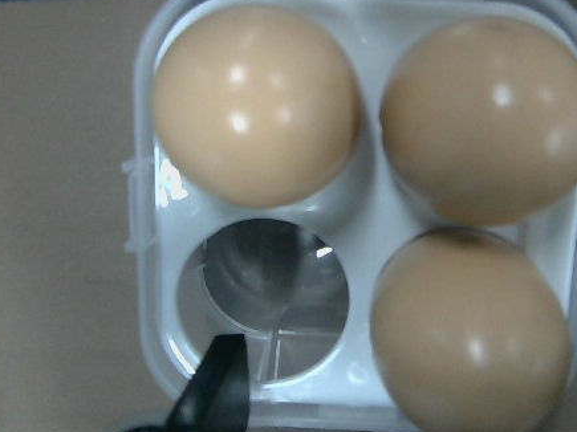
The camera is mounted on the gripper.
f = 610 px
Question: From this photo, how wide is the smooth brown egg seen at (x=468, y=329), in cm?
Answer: 4.0

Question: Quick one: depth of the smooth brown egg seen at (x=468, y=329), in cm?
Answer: 11.9

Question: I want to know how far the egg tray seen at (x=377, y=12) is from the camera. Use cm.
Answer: 13.5

